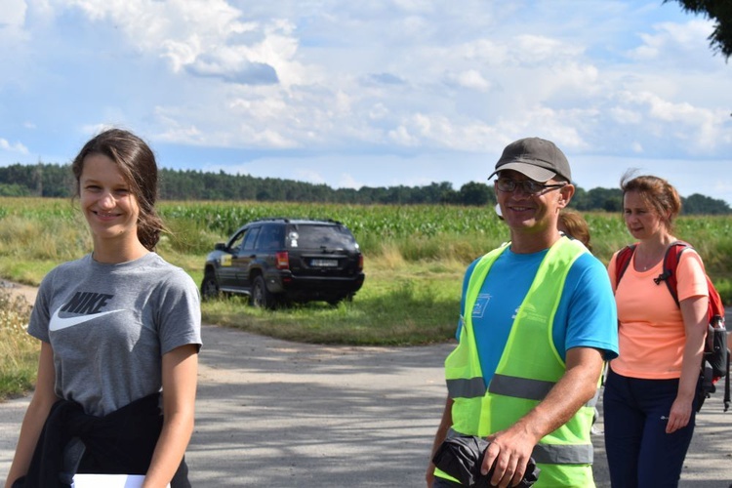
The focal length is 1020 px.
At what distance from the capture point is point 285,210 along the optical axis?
46.1 m

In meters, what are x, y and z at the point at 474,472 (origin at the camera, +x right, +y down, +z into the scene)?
(0.29, 0.60, 2.69)

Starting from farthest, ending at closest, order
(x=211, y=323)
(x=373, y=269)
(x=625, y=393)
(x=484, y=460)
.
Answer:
1. (x=373, y=269)
2. (x=211, y=323)
3. (x=625, y=393)
4. (x=484, y=460)

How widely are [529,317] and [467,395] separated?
322 mm

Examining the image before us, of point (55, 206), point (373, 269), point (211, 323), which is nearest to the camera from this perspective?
point (211, 323)

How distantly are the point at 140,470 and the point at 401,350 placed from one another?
1117 centimetres

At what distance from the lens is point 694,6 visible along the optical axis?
18.5 meters

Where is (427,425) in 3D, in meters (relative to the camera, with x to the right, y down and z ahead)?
(0.52, 1.54, 8.66)

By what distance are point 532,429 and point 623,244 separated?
31.9m

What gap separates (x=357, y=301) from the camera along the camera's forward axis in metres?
19.8

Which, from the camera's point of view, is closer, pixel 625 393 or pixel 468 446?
pixel 468 446

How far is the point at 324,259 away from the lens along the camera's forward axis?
60.4ft

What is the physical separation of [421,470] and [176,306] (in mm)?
4591

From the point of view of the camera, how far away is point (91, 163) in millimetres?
2904

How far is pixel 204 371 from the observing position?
11539 mm

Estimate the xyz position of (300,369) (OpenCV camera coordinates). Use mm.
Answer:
(-768, 1462, 11875)

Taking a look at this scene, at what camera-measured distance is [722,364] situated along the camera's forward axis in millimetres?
4816

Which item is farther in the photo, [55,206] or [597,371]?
[55,206]

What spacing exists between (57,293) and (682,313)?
3.03 m

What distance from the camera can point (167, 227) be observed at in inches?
124

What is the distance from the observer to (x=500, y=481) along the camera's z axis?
2.67 metres

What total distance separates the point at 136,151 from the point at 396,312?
49.2 ft

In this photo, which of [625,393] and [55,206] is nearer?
[625,393]
